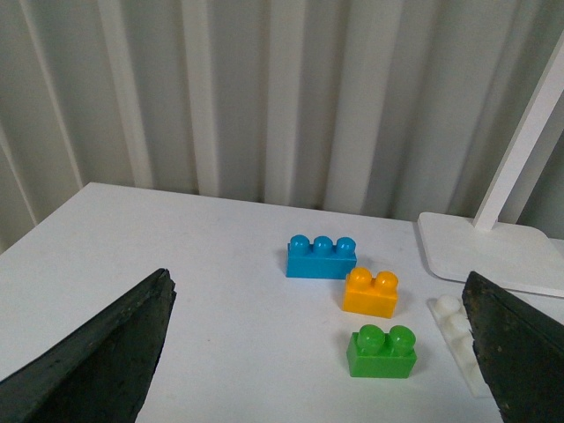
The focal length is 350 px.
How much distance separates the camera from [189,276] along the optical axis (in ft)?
1.653

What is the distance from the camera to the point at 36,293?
46.0cm

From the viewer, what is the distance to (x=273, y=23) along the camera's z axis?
559 mm

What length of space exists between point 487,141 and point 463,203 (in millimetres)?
131

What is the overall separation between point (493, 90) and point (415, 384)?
48.7cm

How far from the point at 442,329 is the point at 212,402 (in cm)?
29.2

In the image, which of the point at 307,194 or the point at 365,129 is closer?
the point at 365,129

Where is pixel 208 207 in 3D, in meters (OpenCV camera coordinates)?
(-0.135, -0.017, 0.654)

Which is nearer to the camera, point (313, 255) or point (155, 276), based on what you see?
point (155, 276)

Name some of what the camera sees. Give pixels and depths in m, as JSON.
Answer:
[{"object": "yellow block", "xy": [370, 292], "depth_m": 0.439}]

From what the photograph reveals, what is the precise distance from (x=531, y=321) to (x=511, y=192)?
2.174 ft

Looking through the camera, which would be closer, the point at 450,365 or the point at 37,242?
the point at 450,365

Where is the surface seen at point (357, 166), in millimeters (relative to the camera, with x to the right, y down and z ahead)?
(143, -95, 663)

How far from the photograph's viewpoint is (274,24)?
55.9cm

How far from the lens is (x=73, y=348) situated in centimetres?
6.7

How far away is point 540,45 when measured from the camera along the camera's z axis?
1.764 ft

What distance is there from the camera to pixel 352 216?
0.665 meters

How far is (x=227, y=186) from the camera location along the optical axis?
2.417ft
